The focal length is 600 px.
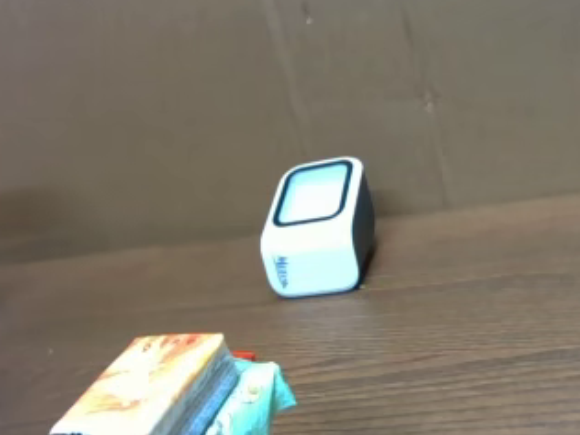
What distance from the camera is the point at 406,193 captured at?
2.121 feet

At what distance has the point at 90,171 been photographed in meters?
0.83

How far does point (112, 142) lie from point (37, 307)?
0.22m

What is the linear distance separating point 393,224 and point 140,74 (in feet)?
1.12

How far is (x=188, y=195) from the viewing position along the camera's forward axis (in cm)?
77.7

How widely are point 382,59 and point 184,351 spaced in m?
0.43

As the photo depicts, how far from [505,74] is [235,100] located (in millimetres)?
297

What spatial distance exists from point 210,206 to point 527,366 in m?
0.49

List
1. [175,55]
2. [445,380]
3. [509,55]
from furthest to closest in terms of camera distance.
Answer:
[175,55] → [509,55] → [445,380]

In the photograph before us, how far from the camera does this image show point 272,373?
257 millimetres

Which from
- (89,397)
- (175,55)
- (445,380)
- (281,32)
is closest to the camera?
(89,397)

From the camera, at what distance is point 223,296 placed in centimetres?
61.3

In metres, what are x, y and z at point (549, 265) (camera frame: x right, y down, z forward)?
(0.214, 0.039, 0.465)

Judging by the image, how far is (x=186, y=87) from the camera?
2.323ft

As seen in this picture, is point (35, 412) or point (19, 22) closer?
point (35, 412)

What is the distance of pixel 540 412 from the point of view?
0.33 meters

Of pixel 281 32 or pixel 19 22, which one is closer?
pixel 281 32

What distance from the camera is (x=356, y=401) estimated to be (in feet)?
1.29

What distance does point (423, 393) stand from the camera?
0.38 m

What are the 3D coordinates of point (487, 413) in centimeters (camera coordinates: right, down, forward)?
(11.8, 11.8, 33.9)

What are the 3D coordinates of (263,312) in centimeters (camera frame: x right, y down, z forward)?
(-2.2, 8.8, 55.1)

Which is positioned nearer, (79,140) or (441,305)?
(441,305)

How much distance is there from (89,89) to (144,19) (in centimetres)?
12.8
